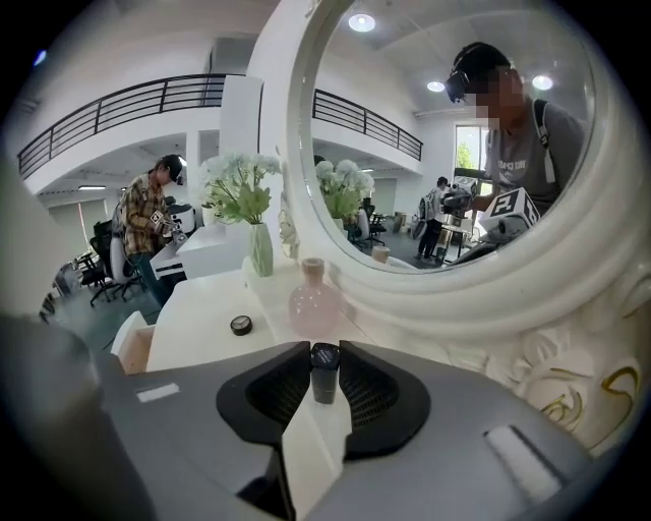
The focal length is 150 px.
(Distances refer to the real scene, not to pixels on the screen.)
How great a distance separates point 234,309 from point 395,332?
394 mm

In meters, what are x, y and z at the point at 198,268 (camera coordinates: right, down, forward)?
(-0.876, 0.031, 0.901)

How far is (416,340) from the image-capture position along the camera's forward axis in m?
0.133

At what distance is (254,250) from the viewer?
344 millimetres

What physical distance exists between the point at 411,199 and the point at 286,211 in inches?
215.96

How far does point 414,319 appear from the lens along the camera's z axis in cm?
13.0

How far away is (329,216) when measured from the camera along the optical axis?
0.309 metres

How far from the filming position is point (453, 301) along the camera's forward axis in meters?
0.101

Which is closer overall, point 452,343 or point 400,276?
point 452,343

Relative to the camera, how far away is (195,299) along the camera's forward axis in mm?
399

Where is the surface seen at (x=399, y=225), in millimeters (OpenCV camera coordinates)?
(2489, -1271, 4729)

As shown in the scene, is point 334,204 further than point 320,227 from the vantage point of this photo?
Yes

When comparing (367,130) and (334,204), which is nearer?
(334,204)

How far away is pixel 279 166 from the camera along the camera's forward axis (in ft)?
1.011

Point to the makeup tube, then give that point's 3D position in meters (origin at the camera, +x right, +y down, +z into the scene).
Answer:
(323, 373), at (0.000, 0.080, 0.098)

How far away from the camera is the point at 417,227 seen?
3402 millimetres

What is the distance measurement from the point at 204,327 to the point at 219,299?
4.50 inches

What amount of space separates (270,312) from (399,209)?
5767 mm

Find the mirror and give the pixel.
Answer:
[427,123]
